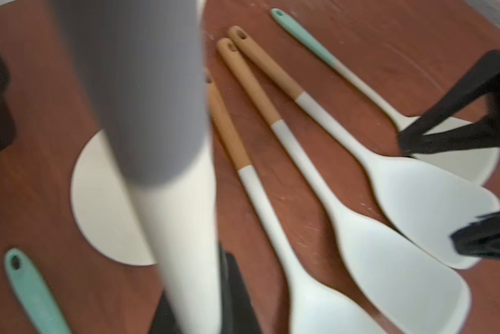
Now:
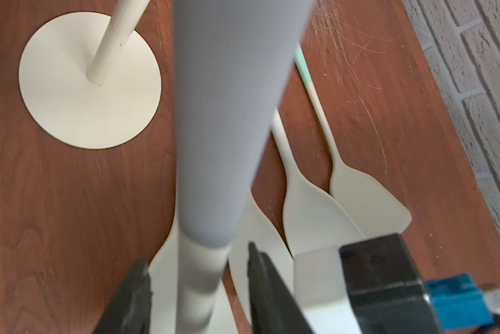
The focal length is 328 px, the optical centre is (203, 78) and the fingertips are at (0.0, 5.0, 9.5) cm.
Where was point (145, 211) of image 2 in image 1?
[256, 282]
